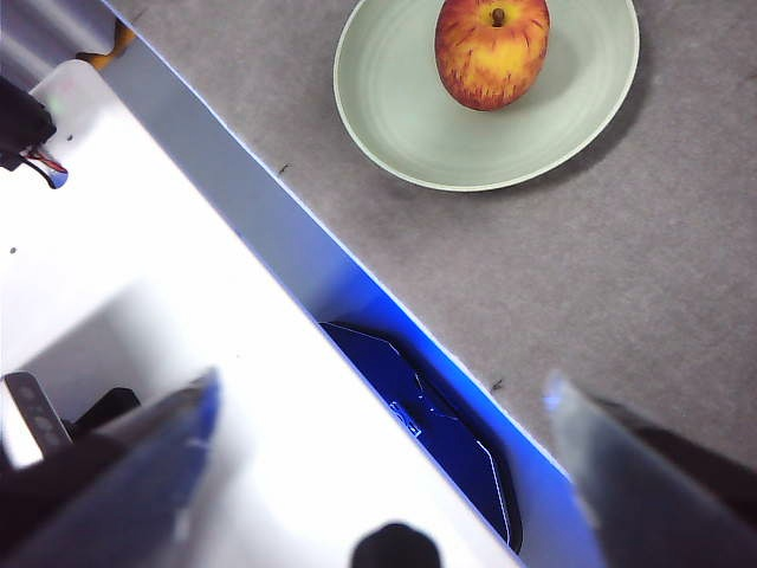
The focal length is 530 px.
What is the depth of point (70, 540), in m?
0.078
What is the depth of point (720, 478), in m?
0.084
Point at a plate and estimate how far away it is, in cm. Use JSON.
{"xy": [440, 144], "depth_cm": 37.0}
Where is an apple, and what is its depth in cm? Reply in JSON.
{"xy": [490, 44], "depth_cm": 30.5}
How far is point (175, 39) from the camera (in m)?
0.453
